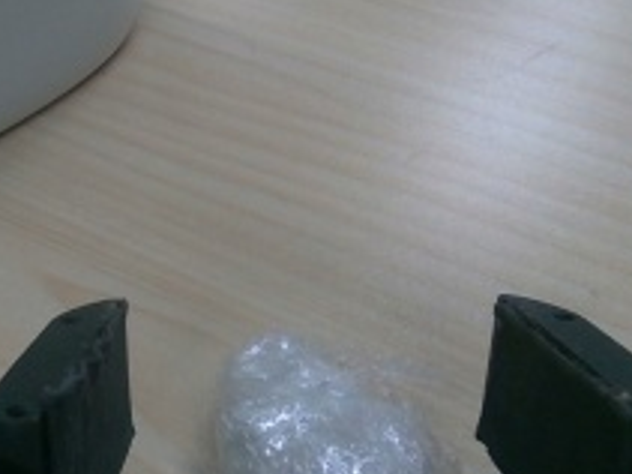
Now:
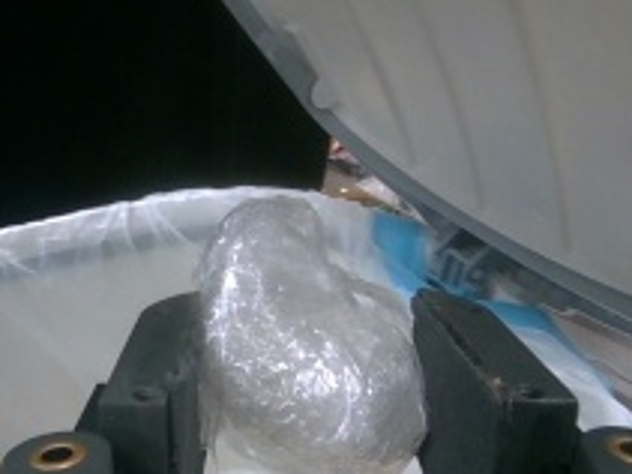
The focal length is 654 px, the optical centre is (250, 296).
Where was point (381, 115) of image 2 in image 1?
out of view
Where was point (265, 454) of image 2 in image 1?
moved
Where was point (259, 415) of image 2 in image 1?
moved
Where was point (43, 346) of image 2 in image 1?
out of view
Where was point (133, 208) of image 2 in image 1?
out of view
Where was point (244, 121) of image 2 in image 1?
out of view
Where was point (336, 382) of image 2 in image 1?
moved
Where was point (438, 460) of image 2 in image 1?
on the gripper
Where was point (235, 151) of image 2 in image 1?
out of view
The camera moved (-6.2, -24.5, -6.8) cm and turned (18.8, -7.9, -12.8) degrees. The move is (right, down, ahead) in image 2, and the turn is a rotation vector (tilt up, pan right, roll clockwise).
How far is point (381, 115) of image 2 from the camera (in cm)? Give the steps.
Match in image 1: out of view, so can't triangulate
Estimated depth ≈ 22.2 cm
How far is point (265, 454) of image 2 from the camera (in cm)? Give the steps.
Match in image 1: it moved, so can't triangulate
Estimated depth ≈ 9.3 cm
